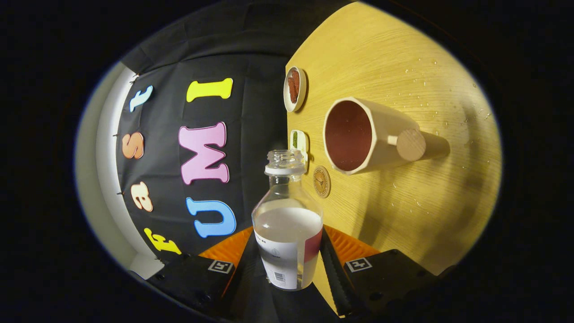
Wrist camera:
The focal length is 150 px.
Query: Distance of the surface at <200, 211> from the lens, in centimetres? Number only.
Result: 69.8
Query: Is it the case that the bottle located at <287, 224> is closer to the camera than the surface at <382, 101>?
Result: Yes
Query: Is the small white holder located at <299, 144> or the round tan coaster located at <322, 181> the nearer one?
Result: round tan coaster
Query: From the camera's point of view, is the white round dish located at <295, 89> more than 40 centimetres away?
Result: Yes
Query: I need to know which is nearer the camera, the surface at <343, 265> or the surface at <273, 182>.
Result: surface at <343, 265>
Query: Estimate depth: the surface at <259, 154>. (in centimetres) Number only.
Result: 76.2
